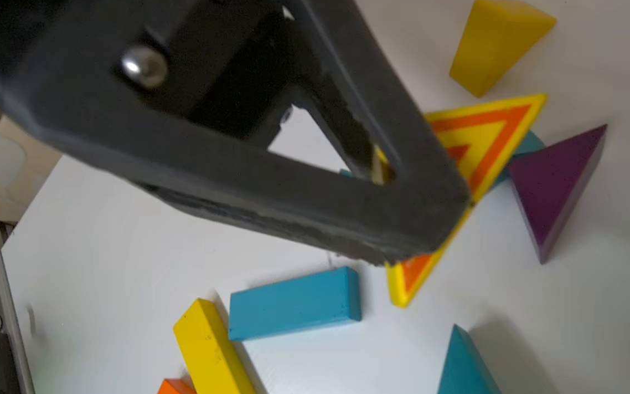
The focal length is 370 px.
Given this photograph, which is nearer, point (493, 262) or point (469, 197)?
point (469, 197)

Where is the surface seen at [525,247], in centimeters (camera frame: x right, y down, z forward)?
(10.4, 2.4, 17.6)

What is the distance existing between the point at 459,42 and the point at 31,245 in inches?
19.62

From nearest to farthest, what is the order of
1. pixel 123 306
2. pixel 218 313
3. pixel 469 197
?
pixel 469 197 < pixel 218 313 < pixel 123 306

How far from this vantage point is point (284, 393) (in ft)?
0.70

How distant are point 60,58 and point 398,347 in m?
0.18

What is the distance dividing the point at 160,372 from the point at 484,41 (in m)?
0.30

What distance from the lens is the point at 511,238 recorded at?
181 mm

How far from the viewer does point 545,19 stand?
20.9 cm

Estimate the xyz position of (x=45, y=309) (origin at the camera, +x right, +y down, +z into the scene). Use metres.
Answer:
(-0.273, 0.109, 0.387)

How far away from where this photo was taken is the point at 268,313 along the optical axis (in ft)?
0.74

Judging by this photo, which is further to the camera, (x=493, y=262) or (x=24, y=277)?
(x=24, y=277)

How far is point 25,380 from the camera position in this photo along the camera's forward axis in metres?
0.36

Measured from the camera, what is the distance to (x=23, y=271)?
441 mm

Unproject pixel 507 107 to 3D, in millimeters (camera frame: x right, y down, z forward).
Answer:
(50, -21, 96)

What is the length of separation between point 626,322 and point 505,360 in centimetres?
5.1

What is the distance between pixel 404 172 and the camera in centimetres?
8.2

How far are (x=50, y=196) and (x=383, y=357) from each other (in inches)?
18.21

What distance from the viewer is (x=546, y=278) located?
166 mm

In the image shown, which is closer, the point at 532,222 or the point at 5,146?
the point at 532,222

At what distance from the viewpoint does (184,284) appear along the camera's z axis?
0.29 m

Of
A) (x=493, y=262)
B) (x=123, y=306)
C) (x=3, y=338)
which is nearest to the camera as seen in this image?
(x=493, y=262)

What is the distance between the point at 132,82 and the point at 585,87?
0.21 m
